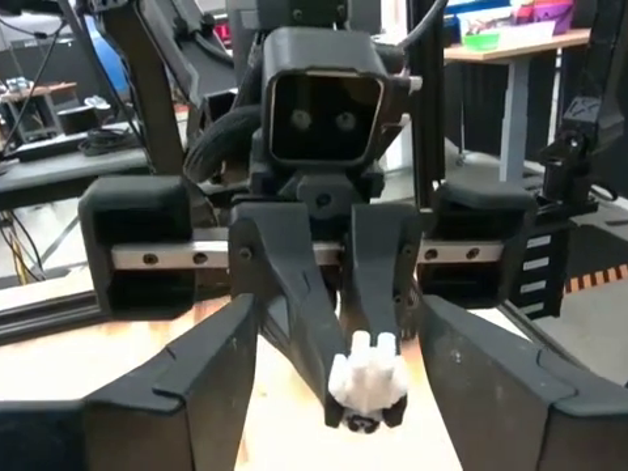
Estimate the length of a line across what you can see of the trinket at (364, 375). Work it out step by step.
True size: about 1.9 cm
Endpoints: (340, 355), (396, 402)
Size in the image = sqrt((396 - 340)^2 + (402 - 355)^2) = 73 px
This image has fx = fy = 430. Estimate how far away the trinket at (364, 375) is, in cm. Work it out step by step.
Distance from the camera = focal length * true size / size in the image = 430 * 1.9 / 73 = 11.2 cm
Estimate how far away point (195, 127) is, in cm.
28.3
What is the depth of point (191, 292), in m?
0.192
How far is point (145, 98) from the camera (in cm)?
47.4
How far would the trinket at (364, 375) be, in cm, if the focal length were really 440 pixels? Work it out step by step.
Distance from the camera = focal length * true size / size in the image = 440 * 1.9 / 73 = 11.5 cm
